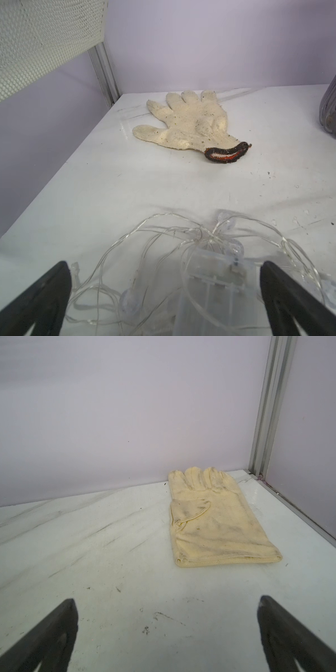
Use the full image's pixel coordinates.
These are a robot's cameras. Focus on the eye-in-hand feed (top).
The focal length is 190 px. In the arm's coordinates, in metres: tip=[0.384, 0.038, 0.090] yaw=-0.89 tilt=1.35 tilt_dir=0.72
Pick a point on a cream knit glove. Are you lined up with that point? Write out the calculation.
Cream knit glove: at (192, 121)
Going straight down, the gripper lands at: (184, 316)
Gap right in the image ≈ 0.031 m
Gap up in the image ≈ 0.243 m
Image right, in the arm's axes = (cos(yaw), sin(yaw)) = (cos(-0.89), sin(-0.89)) = (0.629, -0.777)
Image up, in the arm's axes = (-sin(yaw), cos(yaw)) = (0.777, 0.629)
Move = gap right · image right + gap up · image up = 0.031 · (0.629, -0.777) + 0.243 · (0.777, 0.629) = (0.208, 0.129) m
Target = tip + move = (0.384, 0.038) + (0.208, 0.129) = (0.592, 0.167) m
Distance to move = √(0.208² + 0.129²) = 0.245 m
Lined up (within 0.02 m)? 0.245 ≥ 0.02, so no
